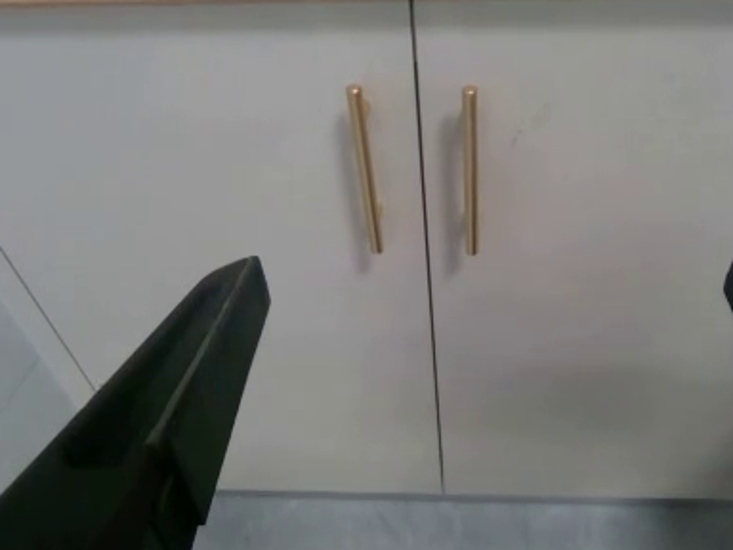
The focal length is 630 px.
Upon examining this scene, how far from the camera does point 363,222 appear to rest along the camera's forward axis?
1.835 feet

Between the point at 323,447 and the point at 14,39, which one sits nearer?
the point at 14,39

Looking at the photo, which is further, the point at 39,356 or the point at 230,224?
the point at 39,356

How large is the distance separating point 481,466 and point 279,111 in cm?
54.4

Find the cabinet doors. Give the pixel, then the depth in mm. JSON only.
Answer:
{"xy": [609, 237], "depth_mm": 535}

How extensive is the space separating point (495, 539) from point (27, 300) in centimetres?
71.3

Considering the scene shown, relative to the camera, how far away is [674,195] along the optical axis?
49.7cm

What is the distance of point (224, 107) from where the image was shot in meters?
0.502

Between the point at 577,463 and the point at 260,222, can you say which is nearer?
the point at 260,222

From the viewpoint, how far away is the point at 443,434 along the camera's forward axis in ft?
2.540

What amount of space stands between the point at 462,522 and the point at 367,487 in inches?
7.67

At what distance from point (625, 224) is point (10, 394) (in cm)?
65.9

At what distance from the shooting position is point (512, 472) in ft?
2.689

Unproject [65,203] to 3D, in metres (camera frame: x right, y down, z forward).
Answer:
(-0.260, -0.062, 0.589)

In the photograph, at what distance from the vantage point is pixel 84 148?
54.6cm

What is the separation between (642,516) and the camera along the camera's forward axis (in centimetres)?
91.9

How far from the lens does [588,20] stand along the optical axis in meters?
0.415

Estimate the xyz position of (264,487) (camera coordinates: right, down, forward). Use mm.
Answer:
(-143, 305, 904)
